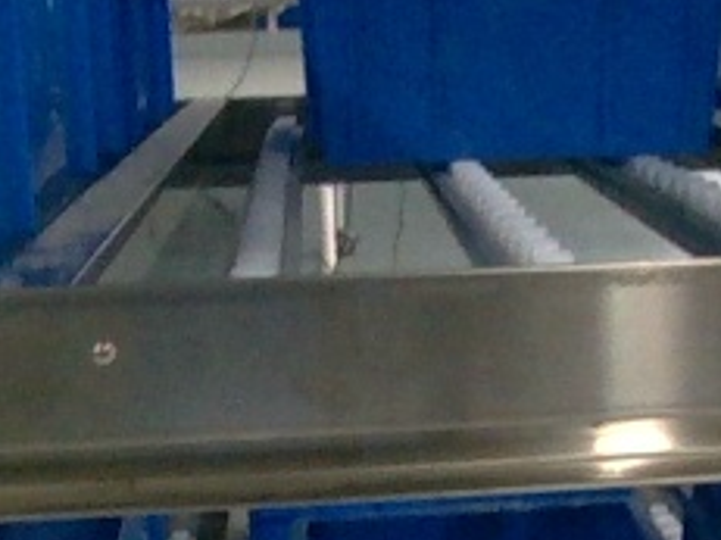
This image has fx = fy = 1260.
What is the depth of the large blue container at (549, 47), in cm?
99.2
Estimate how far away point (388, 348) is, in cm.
50.6
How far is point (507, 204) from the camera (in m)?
0.811
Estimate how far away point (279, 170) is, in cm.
100.7
